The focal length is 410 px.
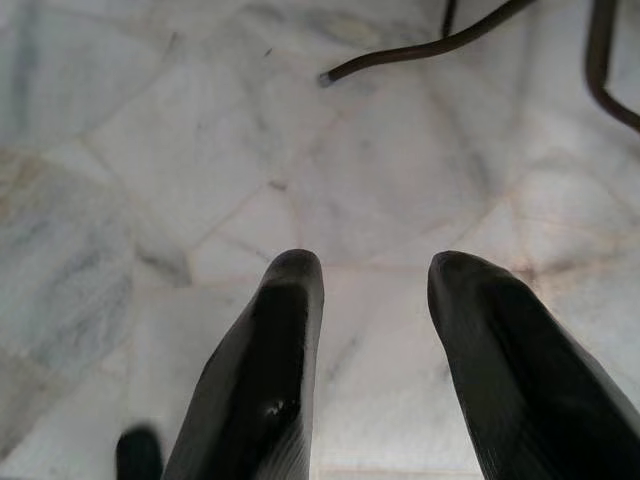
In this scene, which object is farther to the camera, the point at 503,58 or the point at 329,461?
the point at 503,58

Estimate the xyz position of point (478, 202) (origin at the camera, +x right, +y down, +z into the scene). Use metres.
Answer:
(0.296, -0.066, 0.746)

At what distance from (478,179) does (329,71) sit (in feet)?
1.17

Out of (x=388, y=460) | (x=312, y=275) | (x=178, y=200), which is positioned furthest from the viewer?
(x=178, y=200)

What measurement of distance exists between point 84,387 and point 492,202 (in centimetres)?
78.2

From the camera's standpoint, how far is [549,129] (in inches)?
31.42

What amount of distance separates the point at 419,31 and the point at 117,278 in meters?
0.77

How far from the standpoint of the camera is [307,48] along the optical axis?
0.83m

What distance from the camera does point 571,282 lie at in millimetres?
690

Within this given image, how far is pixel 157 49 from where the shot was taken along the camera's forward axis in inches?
32.87

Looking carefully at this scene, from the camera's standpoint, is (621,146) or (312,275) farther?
(621,146)

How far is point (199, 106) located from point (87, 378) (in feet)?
1.76

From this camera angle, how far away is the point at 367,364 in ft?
2.18

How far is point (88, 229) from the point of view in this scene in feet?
2.43

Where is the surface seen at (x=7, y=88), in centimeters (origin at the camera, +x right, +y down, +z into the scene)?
(-64.4, -31.0, 83.0)

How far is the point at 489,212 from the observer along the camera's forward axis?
73.7cm

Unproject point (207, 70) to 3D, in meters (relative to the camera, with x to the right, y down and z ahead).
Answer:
(-0.230, -0.344, 0.824)

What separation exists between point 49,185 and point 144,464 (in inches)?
21.40

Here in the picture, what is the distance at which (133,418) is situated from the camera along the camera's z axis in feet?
2.15

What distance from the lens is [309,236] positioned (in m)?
0.72

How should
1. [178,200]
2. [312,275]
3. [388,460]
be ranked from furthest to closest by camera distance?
[178,200] → [388,460] → [312,275]

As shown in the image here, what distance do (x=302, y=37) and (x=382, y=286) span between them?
0.54 m

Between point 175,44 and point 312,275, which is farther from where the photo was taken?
point 175,44
